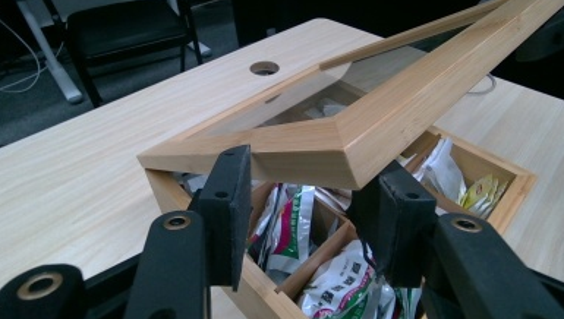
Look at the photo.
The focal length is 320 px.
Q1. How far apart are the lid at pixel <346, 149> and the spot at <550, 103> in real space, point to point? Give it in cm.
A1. 54.7

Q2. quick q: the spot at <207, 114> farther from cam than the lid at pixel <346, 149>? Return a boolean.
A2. true

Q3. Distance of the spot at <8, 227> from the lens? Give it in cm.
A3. 30.3

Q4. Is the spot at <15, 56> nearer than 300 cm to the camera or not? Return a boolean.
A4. true

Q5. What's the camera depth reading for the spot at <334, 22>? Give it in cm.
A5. 67.8

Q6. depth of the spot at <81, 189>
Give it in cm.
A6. 33.9

